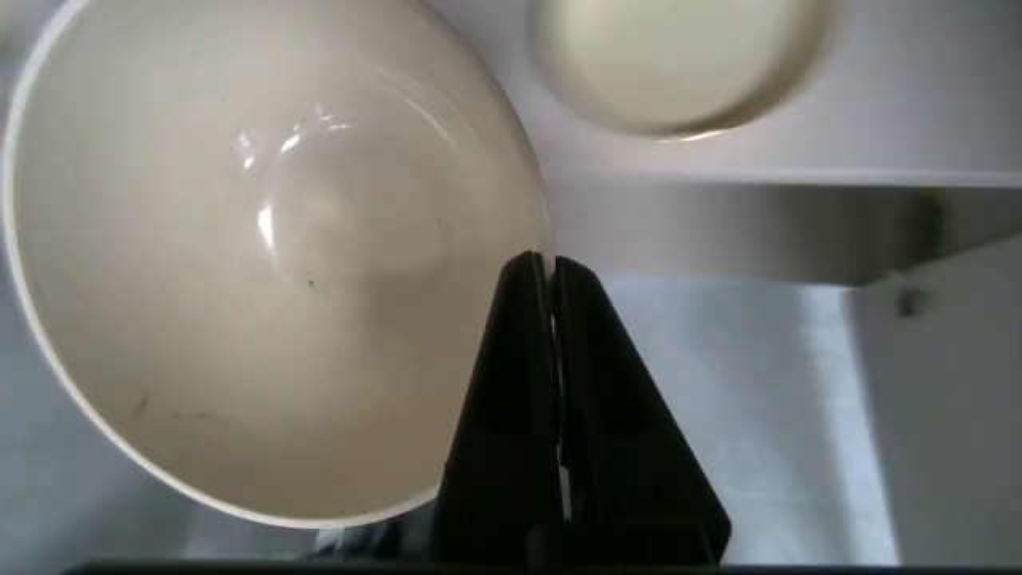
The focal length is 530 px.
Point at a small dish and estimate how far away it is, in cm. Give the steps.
Pixel: (679, 64)
Edge pixels: (542, 70), (807, 70)
Size in pixels = 807 - 542 = 265 px
True size ~ 12.7 cm
Depth = focal length * true size / size in pixels = 530 * 12.7 / 265 = 25.4 cm
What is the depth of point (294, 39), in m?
0.156
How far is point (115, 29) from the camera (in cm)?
13.7
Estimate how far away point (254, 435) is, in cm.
16.5
